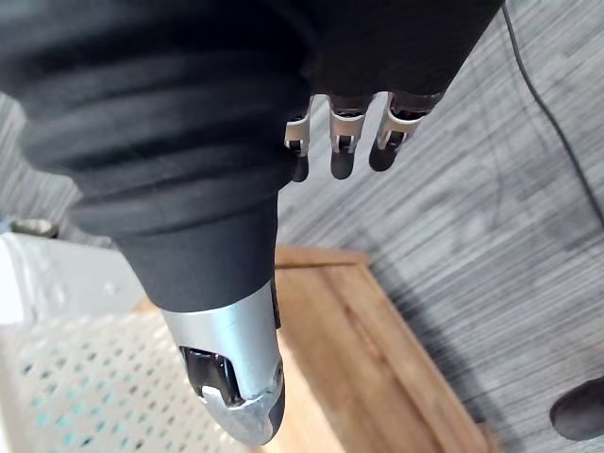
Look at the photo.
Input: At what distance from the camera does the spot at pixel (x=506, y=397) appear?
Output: 479 mm.
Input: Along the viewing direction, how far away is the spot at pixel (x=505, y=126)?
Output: 503 mm.
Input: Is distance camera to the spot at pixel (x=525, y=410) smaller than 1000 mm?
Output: Yes.
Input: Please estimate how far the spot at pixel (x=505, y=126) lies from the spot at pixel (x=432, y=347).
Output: 425 mm.
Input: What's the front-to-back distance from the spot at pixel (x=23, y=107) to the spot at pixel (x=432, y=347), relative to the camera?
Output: 504 mm.
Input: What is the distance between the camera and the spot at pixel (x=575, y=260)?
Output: 445 mm.
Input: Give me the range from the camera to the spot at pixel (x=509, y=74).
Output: 504 mm.
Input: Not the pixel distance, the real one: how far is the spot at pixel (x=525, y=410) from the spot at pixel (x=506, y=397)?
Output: 30 mm.
